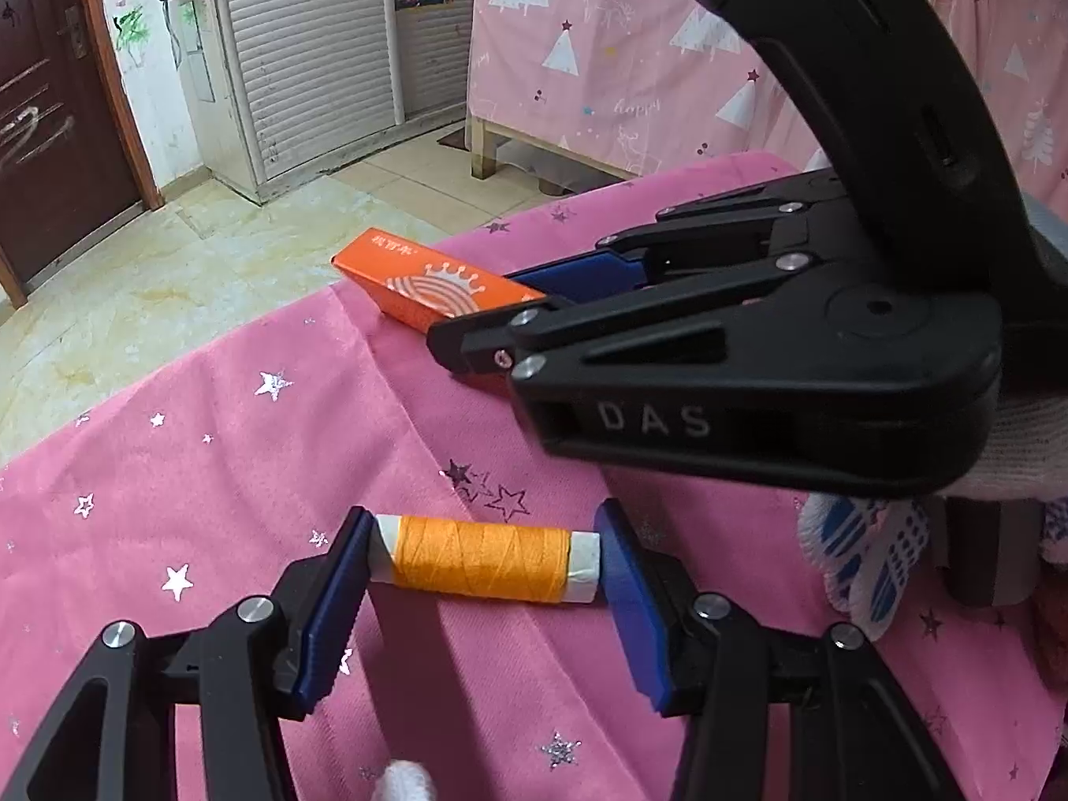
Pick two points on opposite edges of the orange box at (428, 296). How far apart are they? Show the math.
True span ≈ 2.8 cm
Edge pixels: (416, 329), (445, 255)
Span in pixels = √((445 - 416)² + (329 - 255)²) = 79 px
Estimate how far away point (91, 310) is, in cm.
135.8
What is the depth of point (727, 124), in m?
1.035
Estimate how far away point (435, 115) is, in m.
2.060
